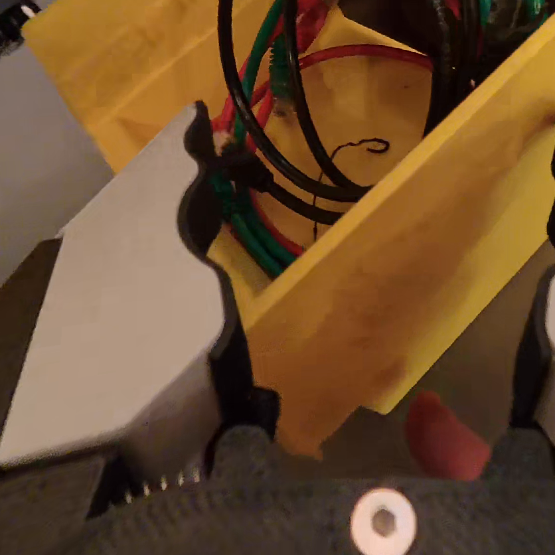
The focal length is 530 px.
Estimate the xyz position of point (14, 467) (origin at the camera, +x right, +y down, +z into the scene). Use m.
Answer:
(-0.027, 0.018, 0.070)

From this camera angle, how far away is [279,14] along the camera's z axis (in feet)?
0.672

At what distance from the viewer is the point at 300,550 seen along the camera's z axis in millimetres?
55

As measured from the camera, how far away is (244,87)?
0.219 m

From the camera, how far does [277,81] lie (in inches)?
8.51

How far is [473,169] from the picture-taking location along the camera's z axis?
0.390 ft

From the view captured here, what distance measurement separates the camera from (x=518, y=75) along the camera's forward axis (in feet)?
0.342

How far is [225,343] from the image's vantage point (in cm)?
7.7

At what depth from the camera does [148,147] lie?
114mm

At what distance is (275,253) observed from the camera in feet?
0.676
